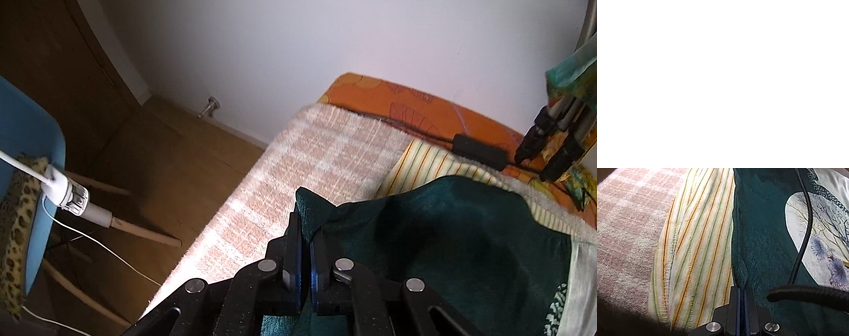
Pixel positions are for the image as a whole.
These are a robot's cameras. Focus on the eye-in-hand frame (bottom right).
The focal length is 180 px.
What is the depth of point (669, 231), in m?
0.175
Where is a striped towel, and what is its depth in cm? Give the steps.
Pixel: (692, 246)
Opposite edges: (661, 233), (730, 245)
Apparent size = sqrt((730 - 661)^2 + (245 - 233)^2) = 70 px
True size ≈ 7.4 cm
Distance from the camera = focal length * true size / apparent size = 180 * 7.4 / 70 = 19.0 cm
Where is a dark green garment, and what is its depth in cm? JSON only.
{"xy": [759, 223], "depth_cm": 23.1}
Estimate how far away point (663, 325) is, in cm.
12.4
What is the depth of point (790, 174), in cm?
37.6
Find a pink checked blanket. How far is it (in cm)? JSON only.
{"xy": [619, 217], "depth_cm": 16.3}
